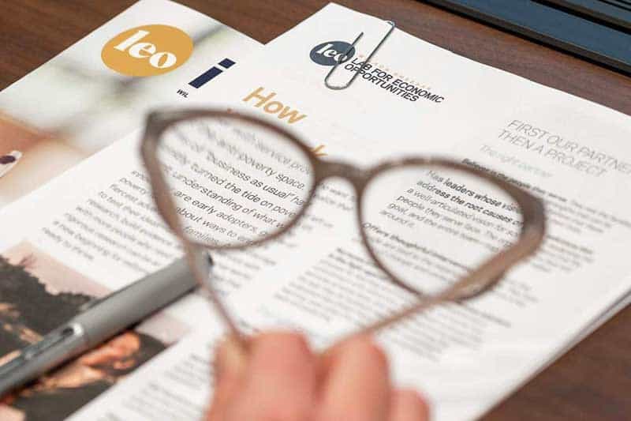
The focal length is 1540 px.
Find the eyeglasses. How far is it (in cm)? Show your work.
Pixel: (390, 207)
Edge pixels: (144, 163), (535, 248)
Span in pixels = sqrt((535 - 144)^2 + (248 - 163)^2) = 400 px
Actual span ≈ 14.2 cm
Depth = focal length * actual span / span in pixels = 1540 * 14.2 / 400 = 54.7 cm
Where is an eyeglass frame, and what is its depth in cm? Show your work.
Pixel: (358, 184)
Edge pixels: (150, 174), (538, 247)
Span in pixels = sqrt((538 - 150)^2 + (247 - 174)^2) = 395 px
Actual span ≈ 12.8 cm
Depth = focal length * actual span / span in pixels = 1540 * 12.8 / 395 = 49.9 cm
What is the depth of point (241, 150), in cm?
56.6
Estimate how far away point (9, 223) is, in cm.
55.2
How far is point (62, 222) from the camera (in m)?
0.551
